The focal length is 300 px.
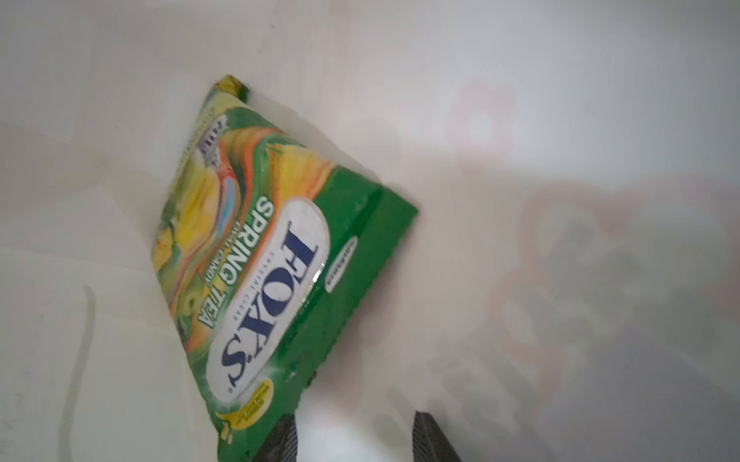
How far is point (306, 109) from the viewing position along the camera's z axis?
0.470 ft

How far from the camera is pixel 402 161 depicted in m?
0.115

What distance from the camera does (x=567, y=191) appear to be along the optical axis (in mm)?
87

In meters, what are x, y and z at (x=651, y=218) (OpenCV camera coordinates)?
(0.071, -0.002, 0.081)

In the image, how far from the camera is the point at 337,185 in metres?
0.109

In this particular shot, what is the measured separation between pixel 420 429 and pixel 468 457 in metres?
0.056

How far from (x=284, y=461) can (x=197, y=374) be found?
90mm

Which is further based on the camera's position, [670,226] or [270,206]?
[270,206]

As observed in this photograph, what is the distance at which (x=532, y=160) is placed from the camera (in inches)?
3.56

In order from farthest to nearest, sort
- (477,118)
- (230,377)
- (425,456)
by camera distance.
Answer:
(230,377) → (477,118) → (425,456)

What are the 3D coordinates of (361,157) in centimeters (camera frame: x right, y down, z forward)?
(-0.4, -2.7, 12.6)

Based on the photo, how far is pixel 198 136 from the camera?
0.156 metres

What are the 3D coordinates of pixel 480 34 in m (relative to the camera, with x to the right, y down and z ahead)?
(0.032, -0.054, 0.098)

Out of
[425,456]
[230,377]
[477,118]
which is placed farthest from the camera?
[230,377]

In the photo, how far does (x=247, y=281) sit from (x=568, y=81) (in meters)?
0.128

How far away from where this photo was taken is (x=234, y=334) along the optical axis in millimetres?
125

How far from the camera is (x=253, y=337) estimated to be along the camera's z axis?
0.121 meters

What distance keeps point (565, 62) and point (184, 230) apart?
17.2 centimetres

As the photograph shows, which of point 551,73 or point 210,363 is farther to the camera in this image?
point 210,363

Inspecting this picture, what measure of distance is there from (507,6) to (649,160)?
0.055m

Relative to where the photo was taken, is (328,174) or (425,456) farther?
(328,174)

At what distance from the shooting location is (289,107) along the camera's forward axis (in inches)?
5.84

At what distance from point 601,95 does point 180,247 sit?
18.2 centimetres
